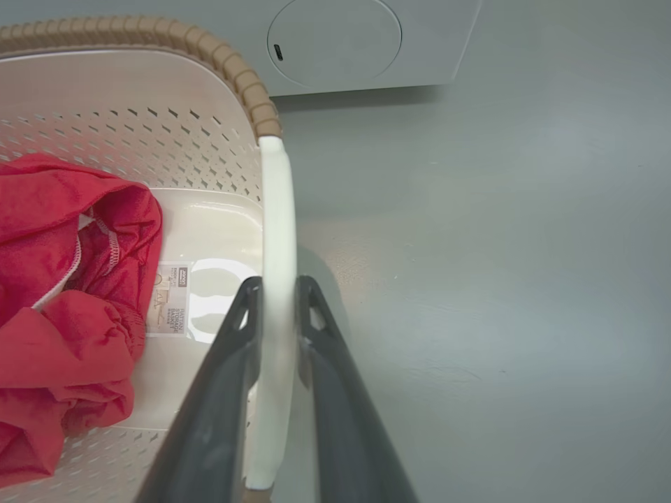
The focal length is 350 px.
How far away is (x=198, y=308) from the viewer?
0.241m

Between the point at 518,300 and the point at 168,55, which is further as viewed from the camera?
the point at 518,300

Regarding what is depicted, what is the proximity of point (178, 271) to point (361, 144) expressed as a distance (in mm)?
161

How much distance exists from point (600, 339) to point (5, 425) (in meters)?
0.328

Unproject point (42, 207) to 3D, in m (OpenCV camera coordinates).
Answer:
(-0.180, -0.028, 0.192)

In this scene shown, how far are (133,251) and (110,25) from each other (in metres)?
0.147

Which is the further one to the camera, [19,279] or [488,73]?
[488,73]

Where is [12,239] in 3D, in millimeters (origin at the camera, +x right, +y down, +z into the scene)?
(-196, -9, 184)

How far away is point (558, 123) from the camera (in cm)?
23.6

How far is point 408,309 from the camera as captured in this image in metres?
0.219

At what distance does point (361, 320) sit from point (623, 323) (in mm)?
146

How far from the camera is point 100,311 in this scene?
7.72 inches

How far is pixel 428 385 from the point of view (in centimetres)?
20.8

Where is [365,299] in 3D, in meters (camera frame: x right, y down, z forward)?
(0.019, 0.031, 0.223)

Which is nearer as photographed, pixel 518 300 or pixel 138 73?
pixel 138 73

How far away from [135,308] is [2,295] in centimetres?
7.6

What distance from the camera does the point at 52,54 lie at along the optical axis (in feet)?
0.479

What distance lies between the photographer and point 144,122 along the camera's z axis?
0.185 metres

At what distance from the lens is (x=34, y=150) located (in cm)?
20.0

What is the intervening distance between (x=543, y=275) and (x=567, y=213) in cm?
4.1

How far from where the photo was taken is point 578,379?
7.94 inches
